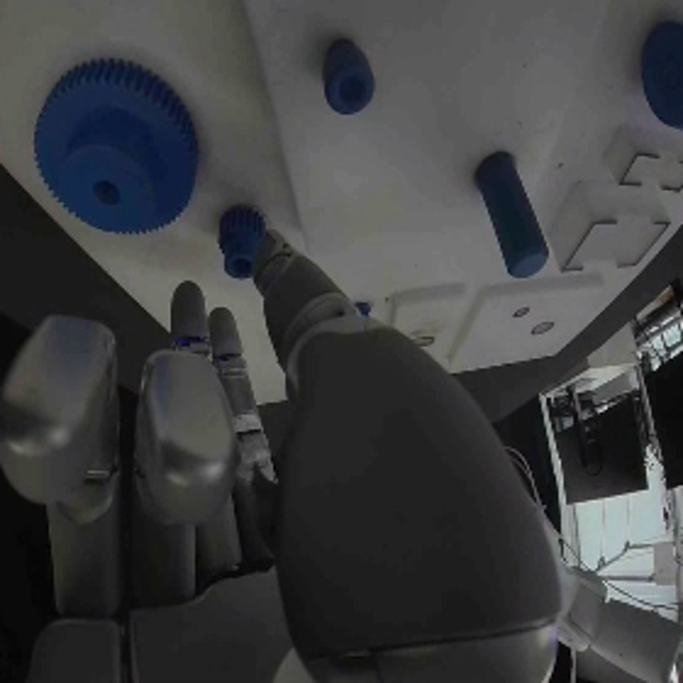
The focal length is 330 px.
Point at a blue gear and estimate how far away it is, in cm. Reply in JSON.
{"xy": [110, 147], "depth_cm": 8.3}
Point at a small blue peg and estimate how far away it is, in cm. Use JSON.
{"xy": [240, 237], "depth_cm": 13.4}
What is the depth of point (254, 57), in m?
0.084
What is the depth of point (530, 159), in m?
0.101
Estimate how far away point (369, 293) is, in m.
0.206
